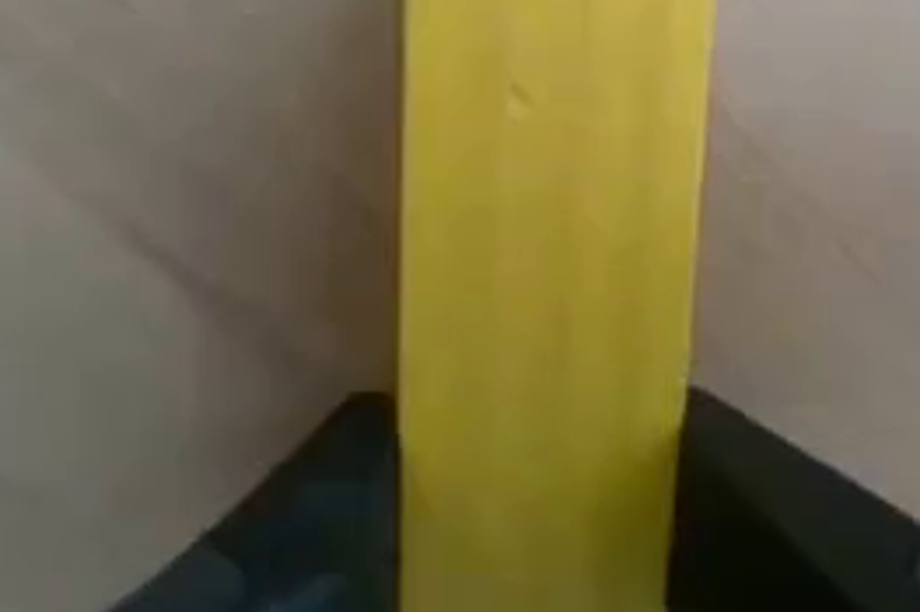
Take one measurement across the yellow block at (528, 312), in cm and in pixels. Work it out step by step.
Actual size ~ 2.2 cm
Edges: (404, 310), (687, 315)
Size in pixels = sqrt((687 - 404)**2 + (315 - 310)**2) = 283 px
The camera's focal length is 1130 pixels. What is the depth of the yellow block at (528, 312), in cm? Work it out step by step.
Depth = focal length * actual size / size in pixels = 1130 * 2.2 / 283 = 8.8 cm
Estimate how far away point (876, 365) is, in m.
0.100
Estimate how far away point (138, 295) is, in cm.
9.6
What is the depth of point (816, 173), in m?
0.095
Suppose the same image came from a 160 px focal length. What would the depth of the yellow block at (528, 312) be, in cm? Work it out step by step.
Depth = focal length * actual size / size in pixels = 160 * 2.2 / 283 = 1.2 cm
